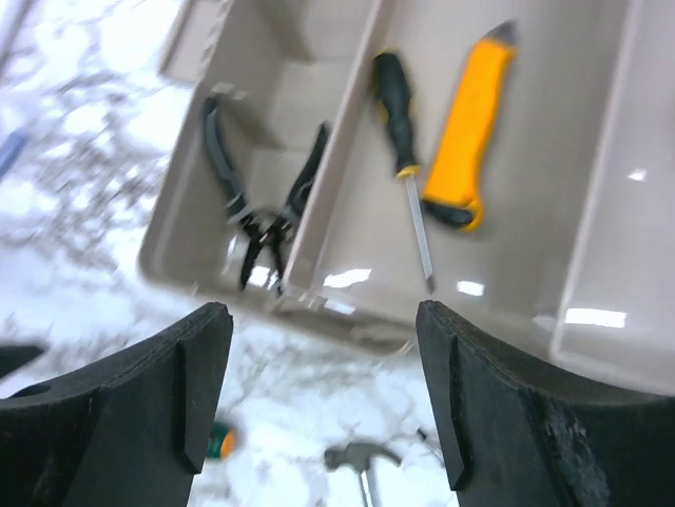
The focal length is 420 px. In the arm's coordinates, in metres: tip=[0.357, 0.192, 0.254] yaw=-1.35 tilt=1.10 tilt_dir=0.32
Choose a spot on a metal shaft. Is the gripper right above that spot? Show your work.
Metal shaft: at (413, 198)
Going straight down, the gripper lands at: (368, 328)
Gap right in the image ≈ 0.034 m
Gap up in the image ≈ 0.080 m
Image right, in the arm's axes = (cos(yaw), sin(yaw)) = (cos(-1.35), sin(-1.35)) = (0.219, -0.976)
Image up, in the arm's axes = (-sin(yaw), cos(yaw)) = (0.976, 0.219)
Move = gap right × image right + gap up × image up = 0.034 × (0.219, -0.976) + 0.080 × (0.976, 0.219) = (0.086, -0.016) m
New position = tip + move = (0.357, 0.192) + (0.086, -0.016) = (0.443, 0.176) m
Distance to move = √(0.086² + (-0.016)²) = 0.087 m
Lined up (within 0.02 m)? 0.087 ≥ 0.02, so no
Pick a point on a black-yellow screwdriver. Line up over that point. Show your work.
Black-yellow screwdriver: at (392, 89)
Going straight down, the gripper lands at: (368, 328)
Gap right in the image ≈ 0.025 m
Gap up in the image ≈ 0.147 m
Image right, in the arm's axes = (cos(yaw), sin(yaw)) = (cos(-1.35), sin(-1.35)) = (0.219, -0.976)
Image up, in the arm's axes = (-sin(yaw), cos(yaw)) = (0.976, 0.219)
Move = gap right × image right + gap up × image up = 0.025 × (0.219, -0.976) + 0.147 × (0.976, 0.219) = (0.149, 0.008) m
New position = tip + move = (0.357, 0.192) + (0.149, 0.008) = (0.506, 0.200) m
Distance to move = √(0.149² + 0.008²) = 0.149 m
Lined up to begin with (within 0.02 m)? 0.149 ≥ 0.02, so no
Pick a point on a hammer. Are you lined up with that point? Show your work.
Hammer: at (357, 454)
Going straight down, the gripper lands at: (368, 328)
Gap right in the image ≈ -0.024 m
Gap up in the image ≈ -0.102 m
Image right, in the arm's axes = (cos(yaw), sin(yaw)) = (cos(-1.35), sin(-1.35)) = (0.219, -0.976)
Image up, in the arm's axes = (-sin(yaw), cos(yaw)) = (0.976, 0.219)
Move = gap right × image right + gap up × image up = -0.024 × (0.219, -0.976) + (-0.102) × (0.976, 0.219) = (-0.105, 0.001) m
New position = tip + move = (0.357, 0.192) + (-0.105, 0.001) = (0.252, 0.193) m
Distance to move = √((-0.105)² + 0.001²) = 0.105 m
Lined up (within 0.02 m)? 0.105 ≥ 0.02, so no
